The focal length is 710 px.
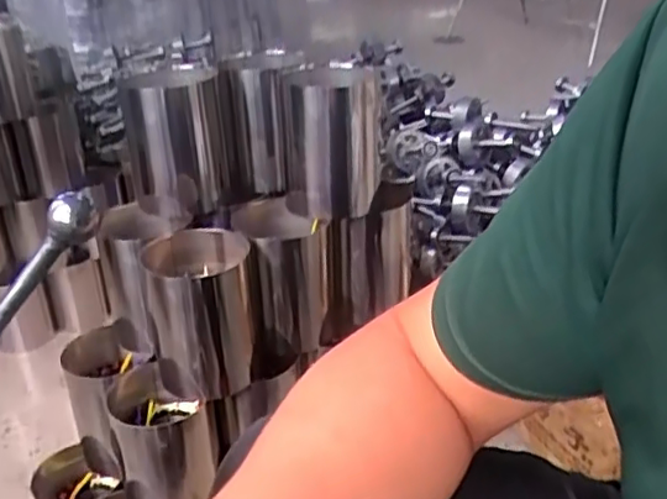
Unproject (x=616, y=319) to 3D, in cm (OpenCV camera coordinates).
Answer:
(11.4, 2.8, 28.6)

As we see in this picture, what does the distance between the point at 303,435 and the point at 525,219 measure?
16.3 centimetres

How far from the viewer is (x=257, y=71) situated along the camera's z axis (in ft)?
2.979

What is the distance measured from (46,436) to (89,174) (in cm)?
60.2

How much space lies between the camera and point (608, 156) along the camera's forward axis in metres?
0.282

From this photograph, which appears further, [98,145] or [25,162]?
[98,145]

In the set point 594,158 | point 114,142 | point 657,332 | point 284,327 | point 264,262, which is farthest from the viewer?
point 114,142

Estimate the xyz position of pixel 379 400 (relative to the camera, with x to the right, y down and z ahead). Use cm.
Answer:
(2.6, 8.5, 40.1)

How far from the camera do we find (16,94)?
1244 mm

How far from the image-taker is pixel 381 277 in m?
0.971

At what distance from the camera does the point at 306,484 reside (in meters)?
0.358

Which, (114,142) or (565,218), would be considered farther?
(114,142)

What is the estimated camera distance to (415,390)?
411mm

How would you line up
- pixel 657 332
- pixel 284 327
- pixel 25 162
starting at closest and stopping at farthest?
pixel 657 332, pixel 284 327, pixel 25 162

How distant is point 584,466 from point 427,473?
0.707m

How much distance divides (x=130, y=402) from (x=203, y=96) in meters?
0.388

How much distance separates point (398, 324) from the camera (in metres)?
0.450

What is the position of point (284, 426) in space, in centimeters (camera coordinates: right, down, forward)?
(-2.7, 9.8, 39.1)

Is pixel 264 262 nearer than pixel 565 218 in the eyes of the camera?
No

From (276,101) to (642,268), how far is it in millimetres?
707

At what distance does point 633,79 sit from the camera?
10.93 inches

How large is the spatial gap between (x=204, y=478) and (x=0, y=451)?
0.558 meters

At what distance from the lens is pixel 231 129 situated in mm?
990
